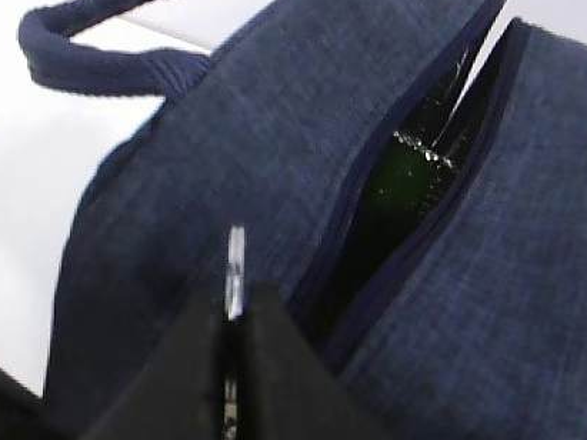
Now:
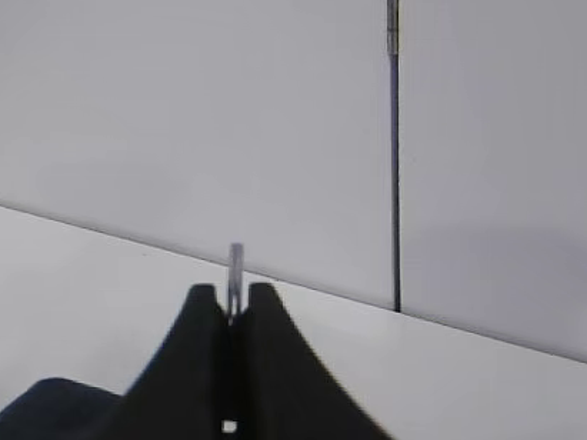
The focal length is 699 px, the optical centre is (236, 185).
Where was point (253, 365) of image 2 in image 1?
on the gripper
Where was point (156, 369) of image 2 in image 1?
on the gripper
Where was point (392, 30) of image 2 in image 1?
out of view
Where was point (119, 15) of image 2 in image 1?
out of view
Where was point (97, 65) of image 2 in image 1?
out of view
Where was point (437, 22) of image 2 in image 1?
out of view
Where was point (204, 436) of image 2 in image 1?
on the gripper
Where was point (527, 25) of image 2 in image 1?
out of view
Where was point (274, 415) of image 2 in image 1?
on the gripper
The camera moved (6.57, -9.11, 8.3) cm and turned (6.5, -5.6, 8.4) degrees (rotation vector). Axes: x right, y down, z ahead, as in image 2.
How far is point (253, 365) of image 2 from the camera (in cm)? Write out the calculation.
Match in image 1: it moves with the camera, so can't triangulate
Depth by eye ≈ 9.0 cm
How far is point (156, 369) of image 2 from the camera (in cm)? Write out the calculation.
Match in image 1: it moves with the camera, so can't triangulate
Depth by eye ≈ 8.9 cm
